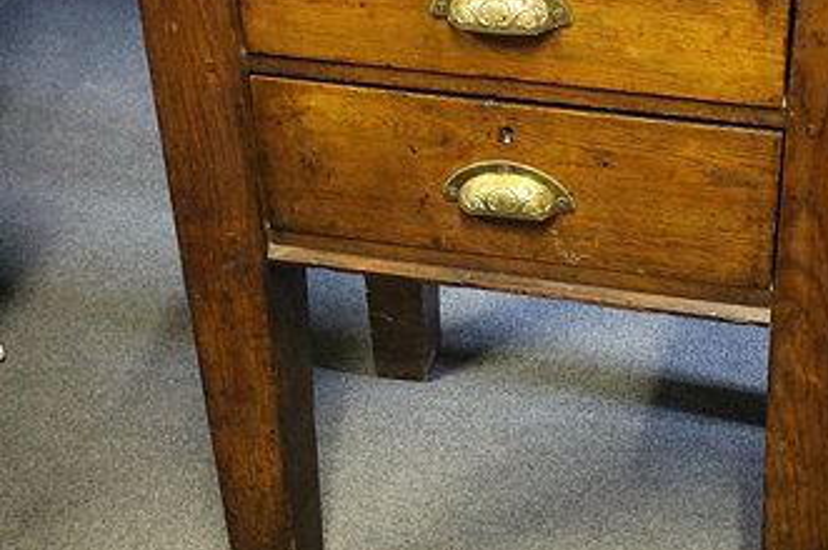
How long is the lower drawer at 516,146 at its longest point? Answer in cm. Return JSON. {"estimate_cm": 39.0}
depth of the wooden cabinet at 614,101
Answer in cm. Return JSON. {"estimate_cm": 190.3}
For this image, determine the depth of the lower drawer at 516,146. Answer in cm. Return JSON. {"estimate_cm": 194.2}
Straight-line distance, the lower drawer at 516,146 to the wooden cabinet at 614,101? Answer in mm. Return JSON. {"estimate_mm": 88}
